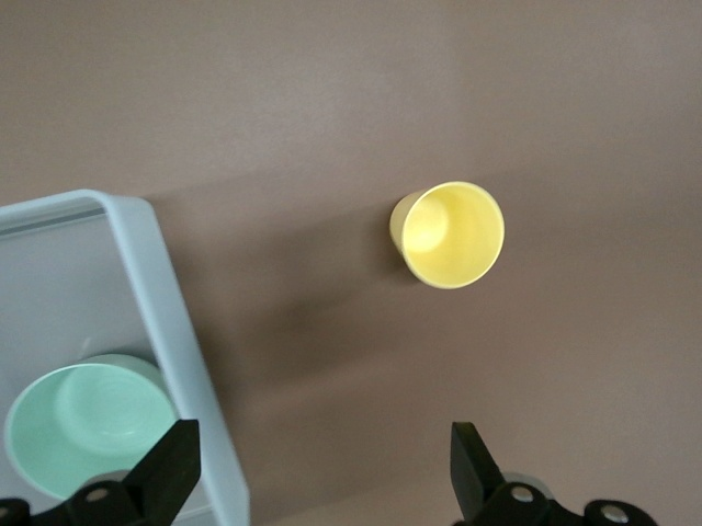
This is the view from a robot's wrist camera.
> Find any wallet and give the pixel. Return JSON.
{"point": null}
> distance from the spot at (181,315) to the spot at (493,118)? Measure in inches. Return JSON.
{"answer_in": 12.3}
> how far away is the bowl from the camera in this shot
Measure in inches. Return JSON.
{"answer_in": 14.6}
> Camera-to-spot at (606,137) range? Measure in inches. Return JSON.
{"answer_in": 15.4}
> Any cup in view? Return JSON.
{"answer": true}
